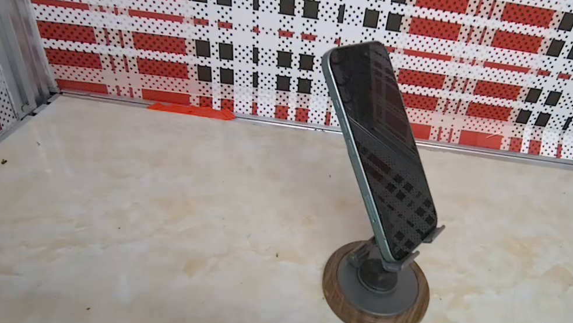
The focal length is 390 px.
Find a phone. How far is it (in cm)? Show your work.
Position in the image: (357, 66)
Edges: (350, 45), (414, 250)
Span in pixels = sqrt((414 - 350)^2 + (250 - 45)^2) = 215 px
True span ≈ 14.7 cm
Distance = focal length * true span / span in pixels = 390 * 14.7 / 215 = 26.7 cm
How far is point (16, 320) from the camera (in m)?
0.278
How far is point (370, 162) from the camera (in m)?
0.272
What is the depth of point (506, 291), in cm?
36.6
